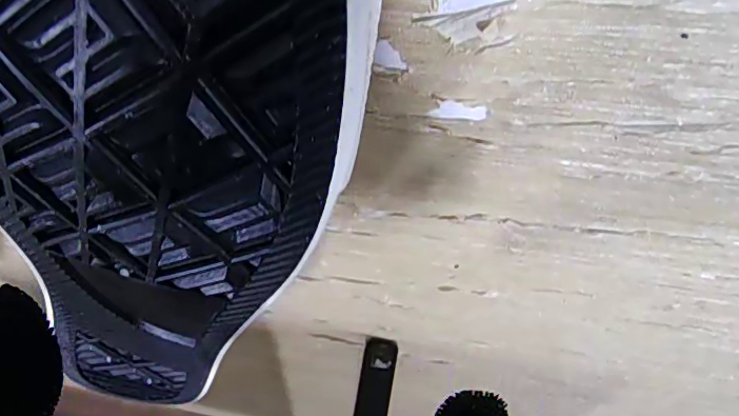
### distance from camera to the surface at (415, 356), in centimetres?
28.7 cm

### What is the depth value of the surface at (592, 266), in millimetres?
198 mm

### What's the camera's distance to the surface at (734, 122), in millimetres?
144 mm

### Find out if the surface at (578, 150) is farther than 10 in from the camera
No

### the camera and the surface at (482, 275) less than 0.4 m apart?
Yes

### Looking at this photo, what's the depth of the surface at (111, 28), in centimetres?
8.0 cm

